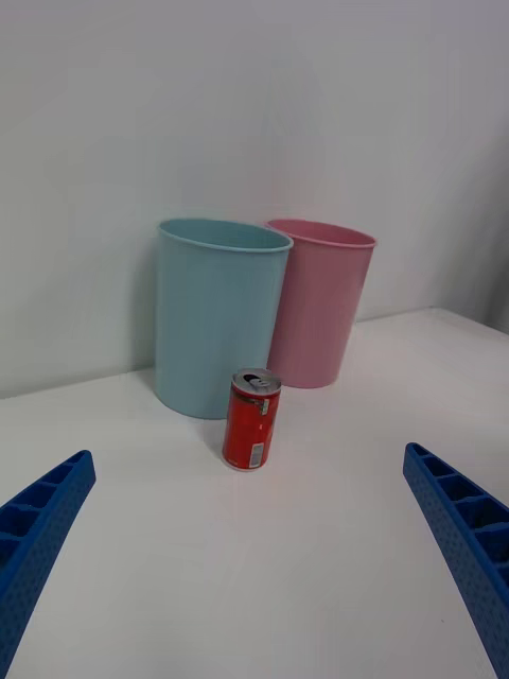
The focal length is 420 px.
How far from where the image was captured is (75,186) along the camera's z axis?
463 millimetres

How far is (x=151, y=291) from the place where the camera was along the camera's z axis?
0.570 m

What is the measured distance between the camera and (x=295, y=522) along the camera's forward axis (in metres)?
0.378

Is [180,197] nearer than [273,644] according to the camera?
No

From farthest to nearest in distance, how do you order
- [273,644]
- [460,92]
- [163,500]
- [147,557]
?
1. [460,92]
2. [163,500]
3. [147,557]
4. [273,644]

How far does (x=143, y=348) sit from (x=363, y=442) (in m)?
0.324

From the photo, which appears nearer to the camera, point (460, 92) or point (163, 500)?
point (163, 500)

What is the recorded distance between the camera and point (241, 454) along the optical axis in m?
0.424

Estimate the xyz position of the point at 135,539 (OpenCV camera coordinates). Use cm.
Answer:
(-9.6, 16.1, 33.7)

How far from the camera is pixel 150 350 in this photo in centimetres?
60.3

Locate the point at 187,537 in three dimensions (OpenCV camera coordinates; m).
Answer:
(-0.055, 0.164, 0.347)

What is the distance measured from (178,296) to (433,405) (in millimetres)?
400

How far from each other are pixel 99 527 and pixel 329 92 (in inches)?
25.14

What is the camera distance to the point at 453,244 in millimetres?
994

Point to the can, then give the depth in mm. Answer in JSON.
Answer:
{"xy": [251, 417], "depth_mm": 406}

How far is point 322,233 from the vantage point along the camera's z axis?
66.1 cm

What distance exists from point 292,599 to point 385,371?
1.493 feet

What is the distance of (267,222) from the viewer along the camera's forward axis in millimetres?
642
